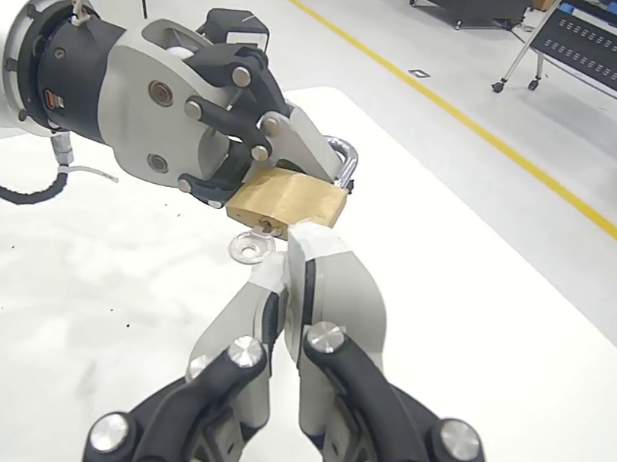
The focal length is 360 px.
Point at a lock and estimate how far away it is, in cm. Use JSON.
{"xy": [288, 198], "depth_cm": 16.3}
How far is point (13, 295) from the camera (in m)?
0.32
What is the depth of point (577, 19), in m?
2.05
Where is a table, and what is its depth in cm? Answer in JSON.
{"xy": [461, 397], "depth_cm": 30.0}
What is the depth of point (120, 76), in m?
0.16
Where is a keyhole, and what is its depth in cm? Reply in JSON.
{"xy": [270, 224], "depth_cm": 16.3}
